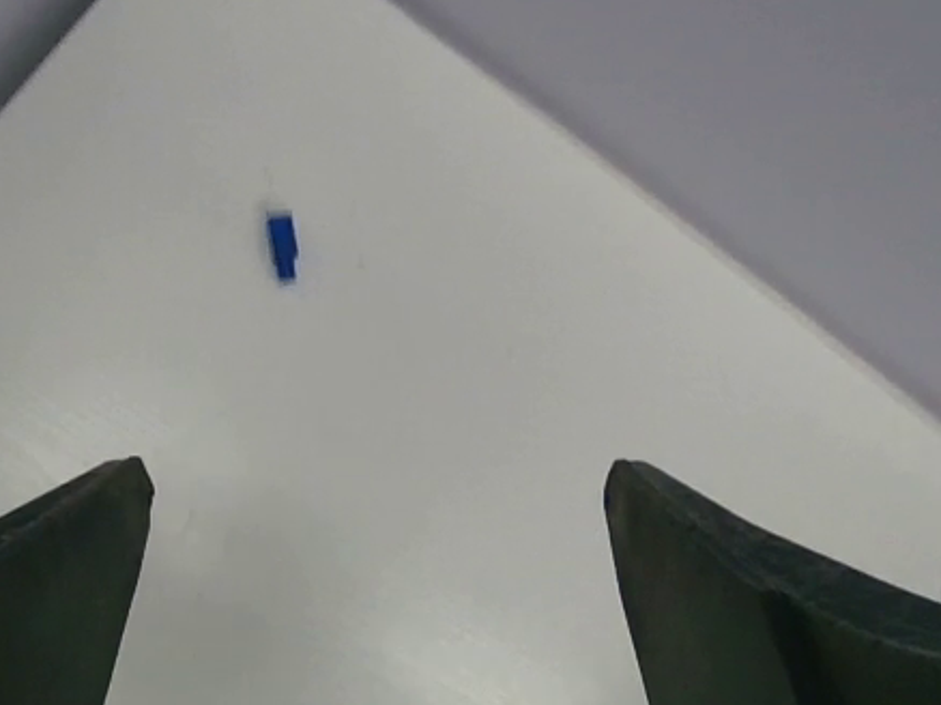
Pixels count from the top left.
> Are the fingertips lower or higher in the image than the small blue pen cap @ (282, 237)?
Lower.
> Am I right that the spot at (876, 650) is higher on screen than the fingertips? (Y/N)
N.
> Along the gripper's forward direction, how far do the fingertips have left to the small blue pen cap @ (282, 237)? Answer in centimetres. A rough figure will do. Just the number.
25
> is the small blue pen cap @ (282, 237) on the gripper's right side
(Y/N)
N.
